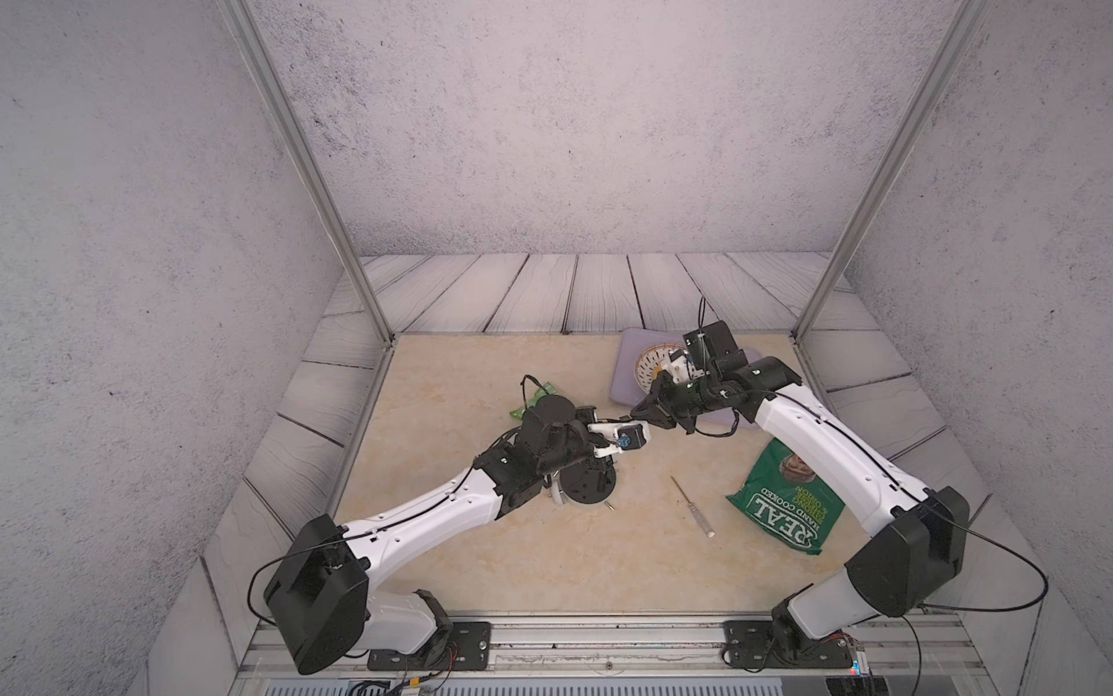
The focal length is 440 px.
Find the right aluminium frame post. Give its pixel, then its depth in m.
(971, 11), 0.706 m
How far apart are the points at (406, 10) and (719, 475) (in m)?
1.05
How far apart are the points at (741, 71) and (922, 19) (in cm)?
29.2
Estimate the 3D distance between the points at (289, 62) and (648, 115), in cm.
65.6
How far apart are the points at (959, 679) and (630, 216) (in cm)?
103.1
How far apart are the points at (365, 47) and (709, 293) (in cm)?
91.0
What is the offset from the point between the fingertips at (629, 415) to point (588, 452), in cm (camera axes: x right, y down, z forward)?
-7.9, 4.3, -11.2
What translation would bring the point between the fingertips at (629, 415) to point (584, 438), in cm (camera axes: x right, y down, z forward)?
-8.5, 2.2, -11.5
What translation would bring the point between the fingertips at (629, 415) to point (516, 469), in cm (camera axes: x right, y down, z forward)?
-17.9, 5.2, -18.4
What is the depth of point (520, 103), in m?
0.83
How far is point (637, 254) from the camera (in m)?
1.08
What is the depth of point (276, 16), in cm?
72.7
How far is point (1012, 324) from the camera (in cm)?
67.0
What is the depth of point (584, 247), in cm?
106.5
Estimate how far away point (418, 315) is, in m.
1.23
